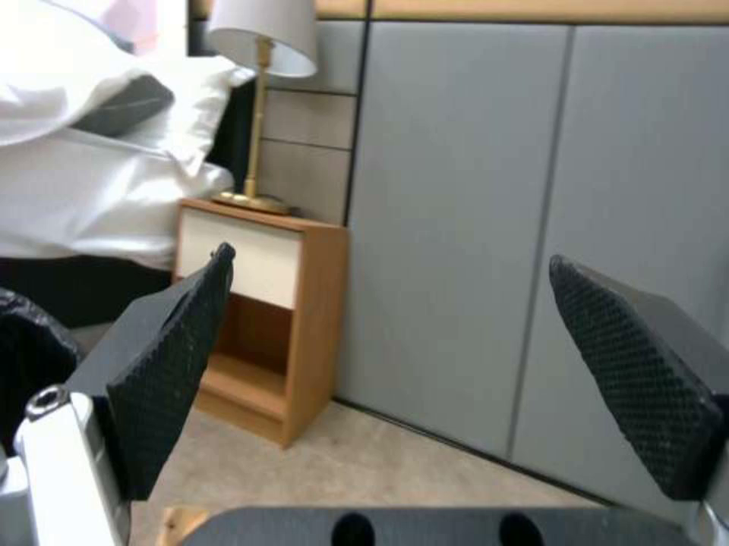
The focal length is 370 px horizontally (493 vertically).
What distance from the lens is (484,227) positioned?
1.039 meters

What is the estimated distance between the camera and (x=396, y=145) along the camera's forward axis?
1110 mm

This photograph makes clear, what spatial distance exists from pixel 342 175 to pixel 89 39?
67.5 cm

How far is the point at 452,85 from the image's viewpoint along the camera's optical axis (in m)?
1.046

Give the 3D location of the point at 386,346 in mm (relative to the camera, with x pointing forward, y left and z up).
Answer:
(1153, -66, -172)

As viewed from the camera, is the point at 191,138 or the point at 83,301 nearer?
the point at 83,301

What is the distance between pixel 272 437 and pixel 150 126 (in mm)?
727

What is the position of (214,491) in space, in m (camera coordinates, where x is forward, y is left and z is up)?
(0.750, 0.309, -0.335)

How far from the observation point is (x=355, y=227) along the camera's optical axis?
3.817 feet

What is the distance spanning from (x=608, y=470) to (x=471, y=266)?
533 millimetres

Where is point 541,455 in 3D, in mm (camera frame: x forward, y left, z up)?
(1016, -487, -378)

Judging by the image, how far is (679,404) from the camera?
75 millimetres

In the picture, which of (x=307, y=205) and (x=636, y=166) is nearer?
(x=636, y=166)

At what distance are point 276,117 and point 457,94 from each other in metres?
0.589

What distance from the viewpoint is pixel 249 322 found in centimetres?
128.9

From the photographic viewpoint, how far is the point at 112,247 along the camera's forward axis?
0.842 m

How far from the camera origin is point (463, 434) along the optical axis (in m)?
1.088

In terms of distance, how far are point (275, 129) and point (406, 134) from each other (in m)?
0.447

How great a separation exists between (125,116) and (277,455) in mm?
774

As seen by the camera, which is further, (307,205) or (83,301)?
(307,205)

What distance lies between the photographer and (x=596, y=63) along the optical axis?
0.924 metres
